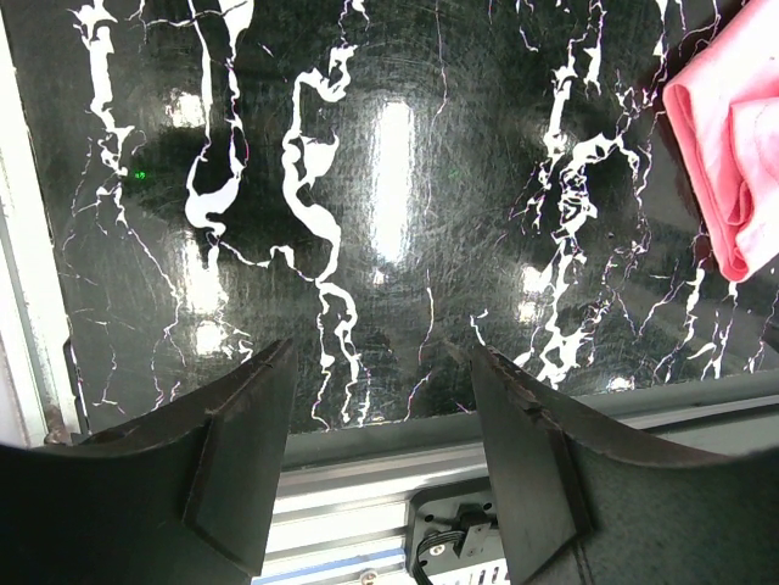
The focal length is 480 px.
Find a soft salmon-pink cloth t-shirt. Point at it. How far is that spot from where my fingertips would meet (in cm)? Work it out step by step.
Where the fingertips would meet: at (385, 358), depth ~ 14.9 cm
Soft salmon-pink cloth t-shirt: at (721, 102), depth ~ 24.3 cm
Ahead = object depth - fingertip depth = 24.3 - 14.9 = 9.4 cm
Right of the fingertips ~ 17.3 cm
Down from the fingertips ~ -12.0 cm
Distance = sqrt(ahead**2 + right**2 + down**2) = sqrt(9.4**2 + 17.3**2 + (-12.0)**2) = 23.1 cm
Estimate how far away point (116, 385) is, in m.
0.211
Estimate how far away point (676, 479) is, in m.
0.047
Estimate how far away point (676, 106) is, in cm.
23.3
